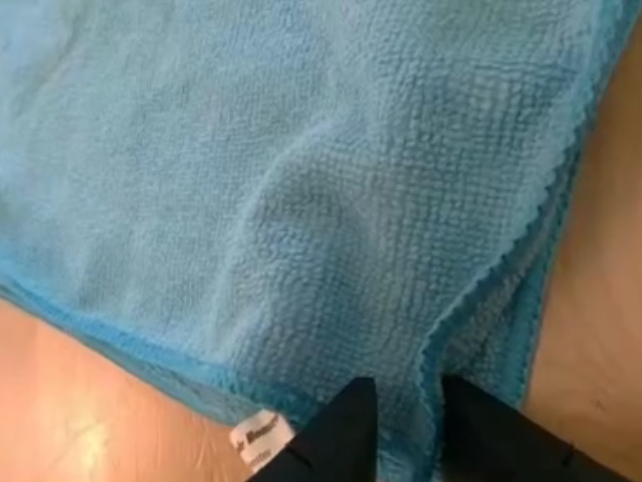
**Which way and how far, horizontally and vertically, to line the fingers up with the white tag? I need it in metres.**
The move is 0.031 m to the left and 0.014 m down.

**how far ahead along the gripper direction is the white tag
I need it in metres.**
Around 0.014 m to go.

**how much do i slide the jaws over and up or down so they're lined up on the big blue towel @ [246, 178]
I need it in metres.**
Adjust 0.038 m to the left and 0.038 m up.

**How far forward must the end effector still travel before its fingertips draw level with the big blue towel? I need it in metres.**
0.052 m in the pointing direction.

